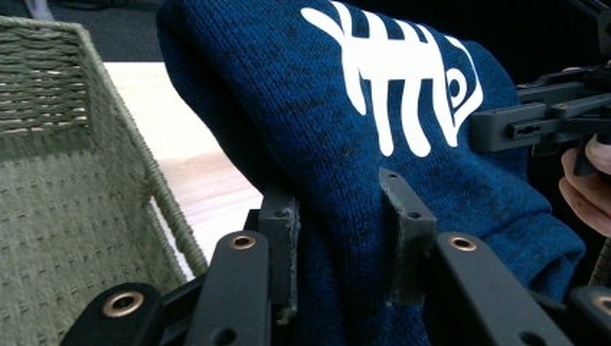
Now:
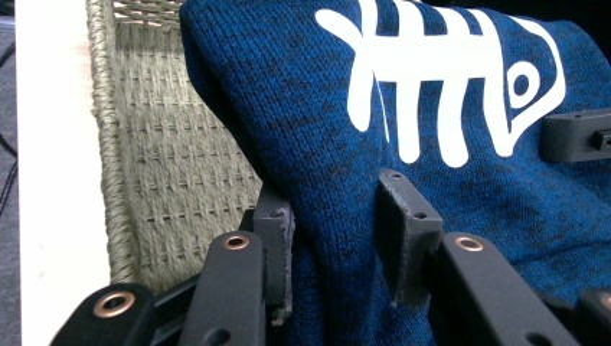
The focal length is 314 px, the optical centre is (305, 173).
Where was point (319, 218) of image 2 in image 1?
moved
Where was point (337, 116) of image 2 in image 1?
moved
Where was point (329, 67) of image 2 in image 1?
moved
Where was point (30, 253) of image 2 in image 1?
out of view
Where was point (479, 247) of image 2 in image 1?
on the gripper
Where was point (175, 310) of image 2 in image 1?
on the gripper
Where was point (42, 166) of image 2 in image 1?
out of view
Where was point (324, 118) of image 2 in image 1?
moved
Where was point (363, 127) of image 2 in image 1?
moved
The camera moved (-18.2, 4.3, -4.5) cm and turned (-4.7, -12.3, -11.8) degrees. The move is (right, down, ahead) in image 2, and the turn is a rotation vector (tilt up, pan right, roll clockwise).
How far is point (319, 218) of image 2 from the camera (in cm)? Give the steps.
Same point in image 1: it moved, so can't triangulate
Depth by eye ~ 8.2 cm
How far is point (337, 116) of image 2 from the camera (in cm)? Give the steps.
Same point in image 1: it moved, so can't triangulate
Depth by eye ~ 8.4 cm
